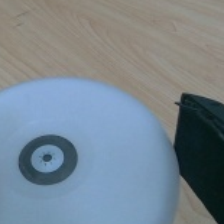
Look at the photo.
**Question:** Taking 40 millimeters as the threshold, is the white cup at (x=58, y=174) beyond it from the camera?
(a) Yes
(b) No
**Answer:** (a) Yes

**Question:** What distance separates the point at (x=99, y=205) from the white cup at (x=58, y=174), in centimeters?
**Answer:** 1.6 centimeters

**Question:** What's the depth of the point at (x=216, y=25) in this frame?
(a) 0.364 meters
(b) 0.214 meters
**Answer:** (a) 0.364 meters

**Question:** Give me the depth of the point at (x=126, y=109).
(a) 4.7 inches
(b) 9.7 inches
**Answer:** (a) 4.7 inches

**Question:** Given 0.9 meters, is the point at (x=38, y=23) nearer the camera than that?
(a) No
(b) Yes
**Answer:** (b) Yes

